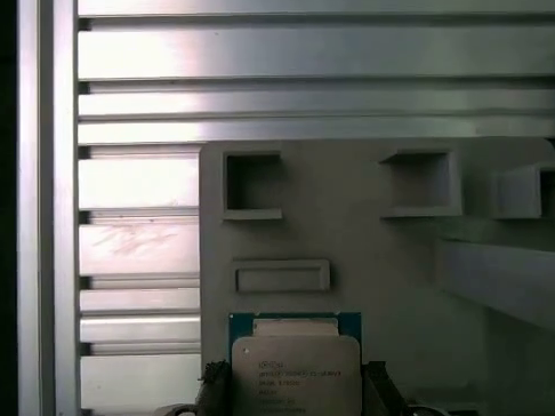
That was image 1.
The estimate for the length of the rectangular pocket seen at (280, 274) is 5.4 cm.
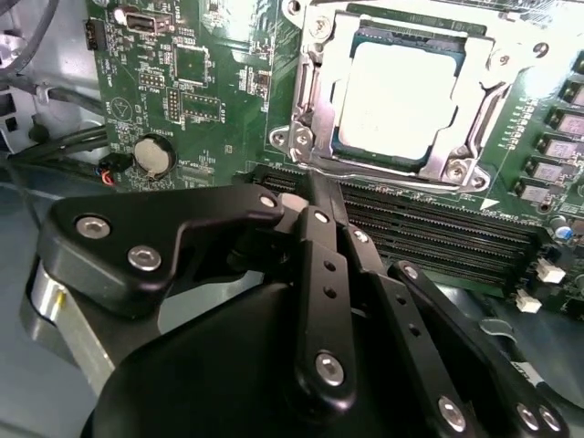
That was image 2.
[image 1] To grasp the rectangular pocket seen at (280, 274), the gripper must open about 1.8 cm.
